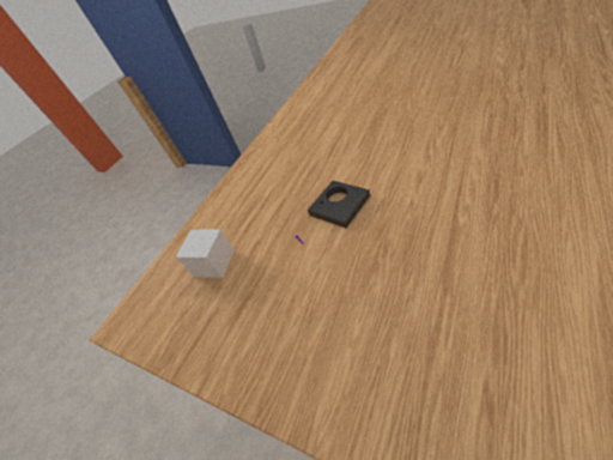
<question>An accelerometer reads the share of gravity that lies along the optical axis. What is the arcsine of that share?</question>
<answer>46°</answer>
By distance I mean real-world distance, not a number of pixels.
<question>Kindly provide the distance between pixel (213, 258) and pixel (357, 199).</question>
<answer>9.0 inches</answer>
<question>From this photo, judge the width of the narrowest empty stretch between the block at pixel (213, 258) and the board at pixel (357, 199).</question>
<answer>5.2 inches</answer>
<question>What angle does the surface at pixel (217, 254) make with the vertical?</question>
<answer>0°</answer>
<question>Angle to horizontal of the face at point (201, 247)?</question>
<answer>0°</answer>
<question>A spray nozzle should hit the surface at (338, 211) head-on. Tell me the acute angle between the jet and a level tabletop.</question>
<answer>89°</answer>
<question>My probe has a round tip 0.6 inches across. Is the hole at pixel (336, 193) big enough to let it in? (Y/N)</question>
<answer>Y</answer>
